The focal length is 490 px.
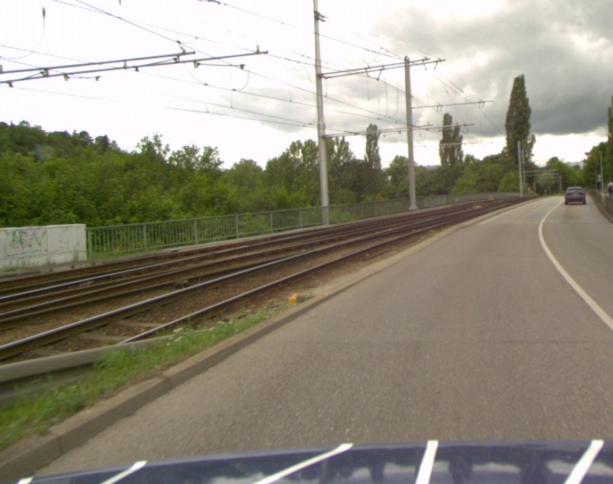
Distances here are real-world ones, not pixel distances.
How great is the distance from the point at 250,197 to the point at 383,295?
76.7ft

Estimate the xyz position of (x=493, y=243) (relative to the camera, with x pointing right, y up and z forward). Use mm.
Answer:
(5722, -114, 13984)

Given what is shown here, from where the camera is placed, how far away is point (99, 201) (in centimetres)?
2427

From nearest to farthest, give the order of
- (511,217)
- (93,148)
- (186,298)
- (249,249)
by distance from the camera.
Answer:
1. (186,298)
2. (249,249)
3. (511,217)
4. (93,148)

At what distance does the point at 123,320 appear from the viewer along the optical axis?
9.02 m

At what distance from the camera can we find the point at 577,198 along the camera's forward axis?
34497mm

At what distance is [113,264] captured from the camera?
16.9 meters

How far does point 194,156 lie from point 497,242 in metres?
28.1

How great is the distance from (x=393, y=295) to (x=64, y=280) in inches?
384

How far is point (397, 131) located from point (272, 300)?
1791cm

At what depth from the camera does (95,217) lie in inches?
938

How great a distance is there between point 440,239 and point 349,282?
23.8 ft

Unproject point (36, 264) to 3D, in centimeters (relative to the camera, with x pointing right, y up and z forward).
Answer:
(-752, -56, 1714)

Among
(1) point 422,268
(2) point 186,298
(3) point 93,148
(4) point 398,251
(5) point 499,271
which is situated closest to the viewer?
(5) point 499,271

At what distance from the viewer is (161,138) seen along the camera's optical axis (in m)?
38.7

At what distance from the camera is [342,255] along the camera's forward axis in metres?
15.1

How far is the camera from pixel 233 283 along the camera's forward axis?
452 inches

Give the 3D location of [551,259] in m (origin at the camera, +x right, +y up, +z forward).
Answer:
(5.83, -0.48, 10.62)

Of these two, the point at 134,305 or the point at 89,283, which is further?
the point at 89,283

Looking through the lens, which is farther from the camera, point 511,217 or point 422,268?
point 511,217

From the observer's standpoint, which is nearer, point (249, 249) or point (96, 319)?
point (96, 319)

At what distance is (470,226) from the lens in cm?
2011

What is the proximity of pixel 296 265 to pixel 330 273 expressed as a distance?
1831 millimetres
